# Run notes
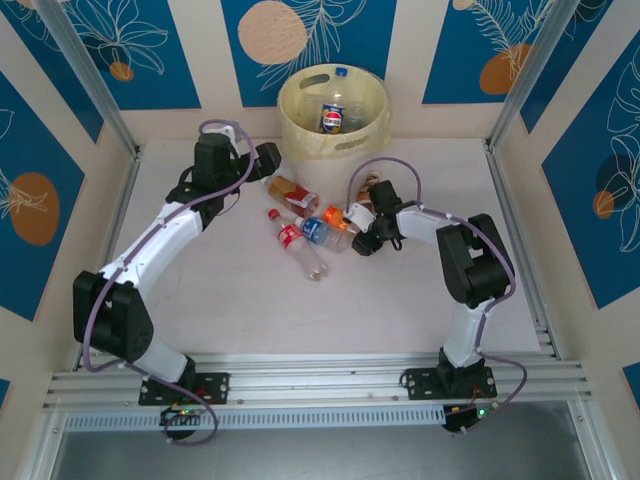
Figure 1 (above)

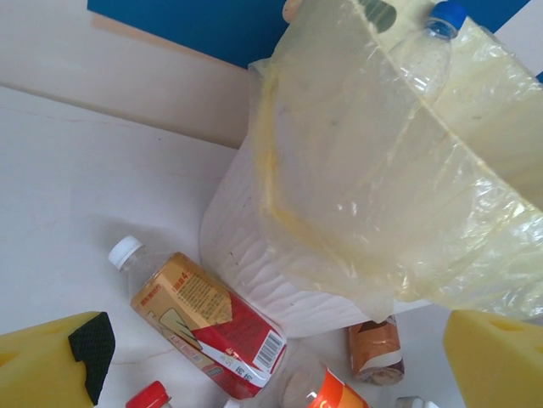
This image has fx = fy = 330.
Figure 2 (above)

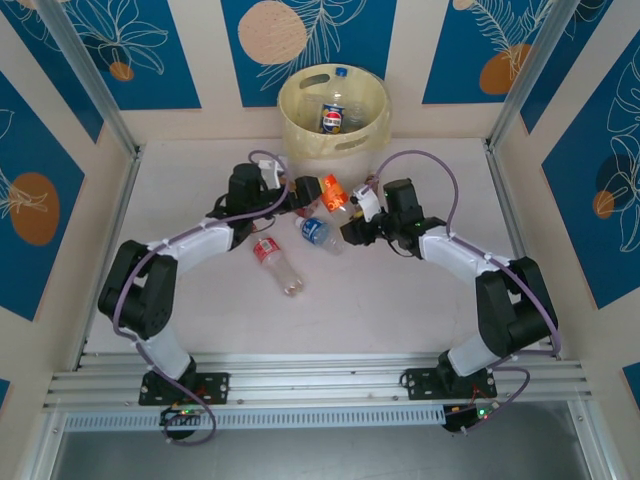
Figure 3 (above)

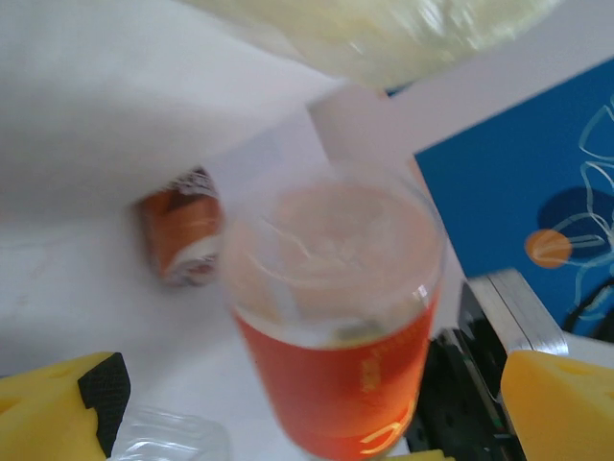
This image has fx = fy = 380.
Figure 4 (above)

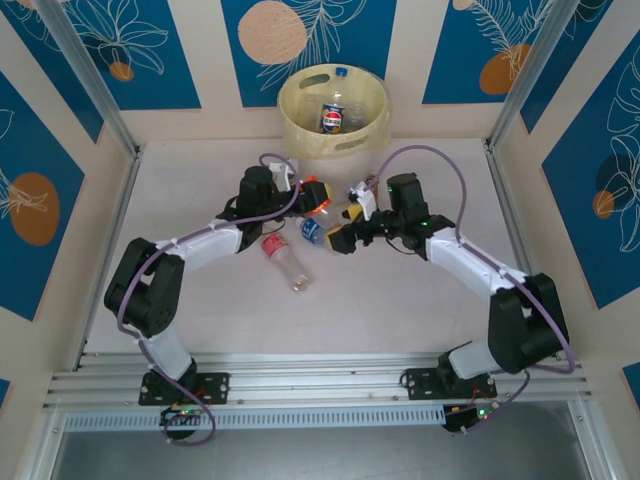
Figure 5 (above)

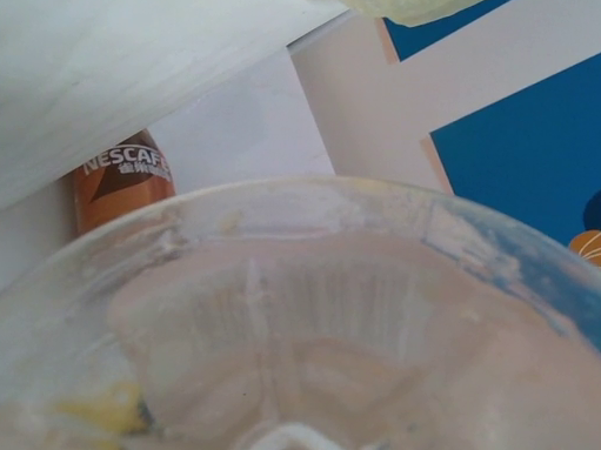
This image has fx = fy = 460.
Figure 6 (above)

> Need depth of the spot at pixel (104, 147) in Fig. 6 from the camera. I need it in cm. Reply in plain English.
The range from the camera to the spot at pixel (104, 147) in Fig. 6 is 18.6 centimeters.
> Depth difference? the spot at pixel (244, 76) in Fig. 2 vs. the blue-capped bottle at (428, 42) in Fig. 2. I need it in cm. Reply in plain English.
The camera's distance to the spot at pixel (244, 76) in Fig. 2 is greater than its distance to the blue-capped bottle at (428, 42) in Fig. 2 by 7.3 centimeters.
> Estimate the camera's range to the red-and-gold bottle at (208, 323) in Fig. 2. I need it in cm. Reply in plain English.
The red-and-gold bottle at (208, 323) in Fig. 2 has a depth from the camera of 28.4 centimeters.
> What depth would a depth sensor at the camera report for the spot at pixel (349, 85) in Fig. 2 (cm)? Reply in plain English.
Looking through the camera, the spot at pixel (349, 85) in Fig. 2 is about 16.5 centimeters away.
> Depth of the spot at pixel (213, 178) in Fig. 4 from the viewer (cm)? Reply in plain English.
From where the picture was taken, the spot at pixel (213, 178) in Fig. 4 is about 39.8 centimeters away.
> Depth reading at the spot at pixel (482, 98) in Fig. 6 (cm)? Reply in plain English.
The z-distance from the camera to the spot at pixel (482, 98) in Fig. 6 is 61.0 centimeters.
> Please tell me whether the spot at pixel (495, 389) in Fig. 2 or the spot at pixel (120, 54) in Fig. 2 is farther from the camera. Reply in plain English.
Looking at the spot at pixel (495, 389) in Fig. 2 and the spot at pixel (120, 54) in Fig. 2, the one further back is the spot at pixel (120, 54) in Fig. 2.
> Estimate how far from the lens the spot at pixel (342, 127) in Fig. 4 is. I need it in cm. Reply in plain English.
The camera is separated from the spot at pixel (342, 127) in Fig. 4 by 72.1 centimeters.
